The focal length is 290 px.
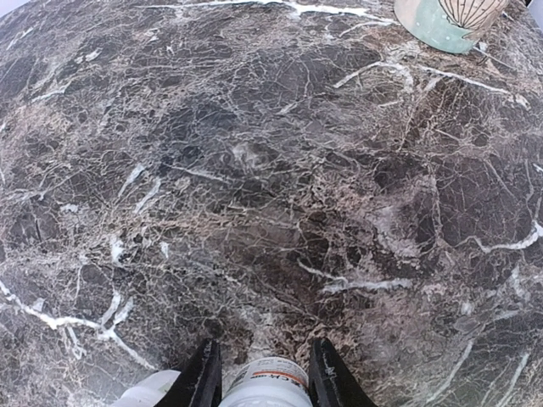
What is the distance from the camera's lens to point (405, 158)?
149 millimetres

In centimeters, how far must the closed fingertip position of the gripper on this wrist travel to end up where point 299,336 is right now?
4.2

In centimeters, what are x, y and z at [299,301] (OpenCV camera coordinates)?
(1.8, 4.7, 13.5)

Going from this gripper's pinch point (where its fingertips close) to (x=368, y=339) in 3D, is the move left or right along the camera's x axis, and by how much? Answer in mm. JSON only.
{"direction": "right", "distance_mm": 52}

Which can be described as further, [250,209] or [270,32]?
[270,32]

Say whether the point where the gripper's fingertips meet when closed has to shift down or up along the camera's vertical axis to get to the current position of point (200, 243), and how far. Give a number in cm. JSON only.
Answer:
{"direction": "up", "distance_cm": 3.2}

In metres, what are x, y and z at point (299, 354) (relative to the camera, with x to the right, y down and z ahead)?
(0.018, 0.073, 0.128)

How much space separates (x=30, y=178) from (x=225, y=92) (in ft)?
0.507

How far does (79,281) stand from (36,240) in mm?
49

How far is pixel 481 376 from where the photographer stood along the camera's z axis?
0.114m

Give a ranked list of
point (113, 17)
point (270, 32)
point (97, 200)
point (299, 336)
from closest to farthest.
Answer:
point (299, 336) < point (97, 200) < point (270, 32) < point (113, 17)

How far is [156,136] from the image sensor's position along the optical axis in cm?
16.3

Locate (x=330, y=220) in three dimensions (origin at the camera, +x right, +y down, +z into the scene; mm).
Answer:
(34, 8, 144)

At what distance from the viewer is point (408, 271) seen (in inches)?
5.28

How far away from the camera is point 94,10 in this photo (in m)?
0.209

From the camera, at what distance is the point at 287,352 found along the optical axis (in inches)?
5.07

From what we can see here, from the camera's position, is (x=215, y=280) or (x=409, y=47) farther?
(x=409, y=47)

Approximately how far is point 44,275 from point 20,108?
0.510 ft

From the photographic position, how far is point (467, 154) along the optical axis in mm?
147

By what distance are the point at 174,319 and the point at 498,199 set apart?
0.200 meters

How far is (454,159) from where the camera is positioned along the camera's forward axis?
0.482 feet

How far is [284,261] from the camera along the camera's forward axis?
0.461 feet

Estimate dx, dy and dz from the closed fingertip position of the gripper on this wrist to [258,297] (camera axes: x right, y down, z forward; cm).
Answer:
(-0.3, -0.7, 4.3)

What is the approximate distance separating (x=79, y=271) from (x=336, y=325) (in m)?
0.147

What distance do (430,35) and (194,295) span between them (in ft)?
0.750

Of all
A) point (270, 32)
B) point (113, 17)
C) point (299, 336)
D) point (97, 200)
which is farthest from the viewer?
point (113, 17)

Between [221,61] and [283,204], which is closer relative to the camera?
[283,204]
